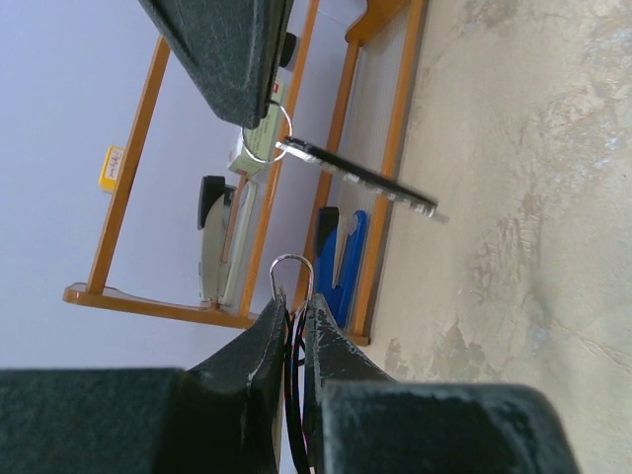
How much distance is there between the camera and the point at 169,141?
54.6cm

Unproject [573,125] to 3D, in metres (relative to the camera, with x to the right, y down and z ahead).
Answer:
(0.191, -0.086, 0.287)

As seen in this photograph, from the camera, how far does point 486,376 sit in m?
0.302

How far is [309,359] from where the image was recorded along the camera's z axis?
3.41 inches

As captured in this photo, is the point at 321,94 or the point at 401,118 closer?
the point at 401,118

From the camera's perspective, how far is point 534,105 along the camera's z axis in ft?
1.058

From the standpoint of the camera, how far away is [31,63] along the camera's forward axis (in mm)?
479

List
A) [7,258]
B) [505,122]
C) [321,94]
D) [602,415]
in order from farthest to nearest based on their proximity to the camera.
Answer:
1. [321,94]
2. [7,258]
3. [505,122]
4. [602,415]

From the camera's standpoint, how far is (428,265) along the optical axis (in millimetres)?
391

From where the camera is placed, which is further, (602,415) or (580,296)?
(580,296)

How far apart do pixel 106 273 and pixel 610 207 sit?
0.386 m

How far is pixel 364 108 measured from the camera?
0.598m

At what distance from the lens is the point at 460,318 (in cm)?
33.9

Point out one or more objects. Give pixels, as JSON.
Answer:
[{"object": "keyring", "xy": [291, 268]}, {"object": "key", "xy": [355, 179]}]

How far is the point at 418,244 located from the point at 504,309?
128 mm

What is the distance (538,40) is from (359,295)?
30.4cm

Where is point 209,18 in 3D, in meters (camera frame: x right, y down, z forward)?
(-0.027, -0.053, 0.091)

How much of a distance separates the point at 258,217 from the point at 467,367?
0.852 ft
